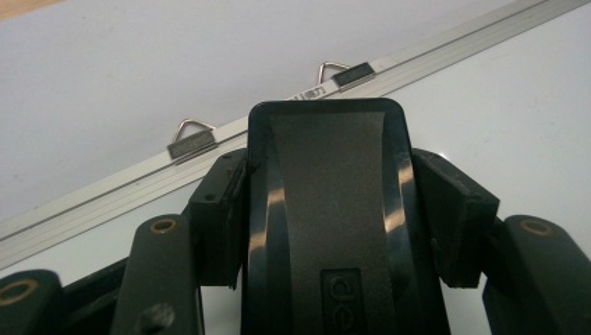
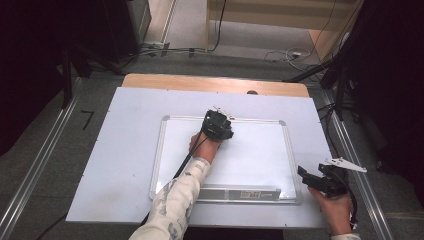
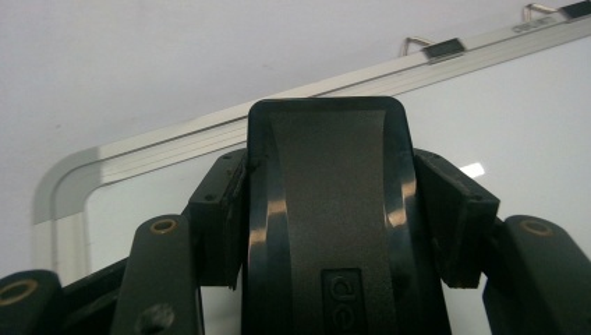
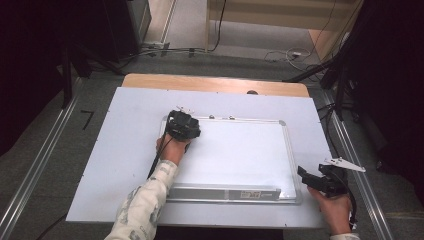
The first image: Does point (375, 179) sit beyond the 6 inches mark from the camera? no
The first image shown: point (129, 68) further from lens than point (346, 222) yes
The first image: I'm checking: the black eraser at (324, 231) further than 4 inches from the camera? no
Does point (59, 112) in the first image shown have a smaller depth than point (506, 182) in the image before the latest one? no
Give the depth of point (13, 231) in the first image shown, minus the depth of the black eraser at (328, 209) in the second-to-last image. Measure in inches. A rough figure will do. 1 inch
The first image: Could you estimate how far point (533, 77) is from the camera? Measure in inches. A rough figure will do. 6 inches
